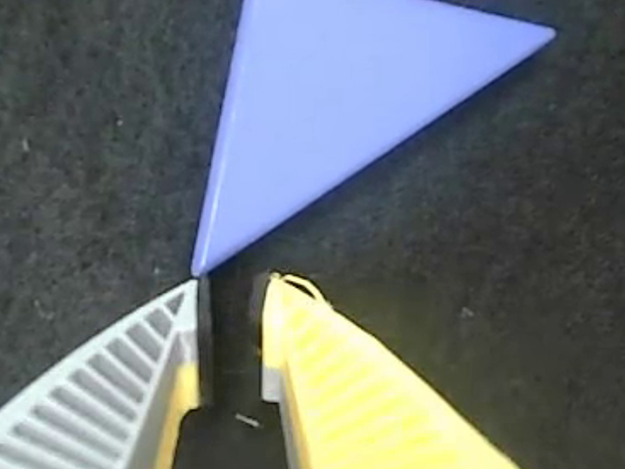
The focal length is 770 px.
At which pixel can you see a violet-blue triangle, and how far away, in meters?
(343, 98), 0.121 meters

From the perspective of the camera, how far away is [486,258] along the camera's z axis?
5.28 inches

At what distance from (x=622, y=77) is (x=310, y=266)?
6.0 cm

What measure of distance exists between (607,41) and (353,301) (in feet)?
0.196

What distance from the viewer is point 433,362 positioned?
0.446ft

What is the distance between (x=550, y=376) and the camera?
0.140 m

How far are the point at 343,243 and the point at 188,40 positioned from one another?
4.2 cm

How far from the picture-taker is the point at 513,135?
0.430ft

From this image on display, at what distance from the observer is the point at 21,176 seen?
119 millimetres

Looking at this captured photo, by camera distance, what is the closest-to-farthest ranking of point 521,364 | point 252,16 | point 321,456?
point 321,456, point 252,16, point 521,364

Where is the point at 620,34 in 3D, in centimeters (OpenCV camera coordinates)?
(5.0, -3.3, 13.1)

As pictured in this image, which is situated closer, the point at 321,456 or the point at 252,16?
the point at 321,456

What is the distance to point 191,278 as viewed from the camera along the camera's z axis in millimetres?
125

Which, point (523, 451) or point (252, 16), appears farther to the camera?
point (523, 451)

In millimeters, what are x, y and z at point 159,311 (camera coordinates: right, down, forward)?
(-23, 11, 114)

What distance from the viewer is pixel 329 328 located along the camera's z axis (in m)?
0.114

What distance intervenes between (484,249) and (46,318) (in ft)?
0.240

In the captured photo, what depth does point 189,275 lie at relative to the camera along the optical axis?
126mm
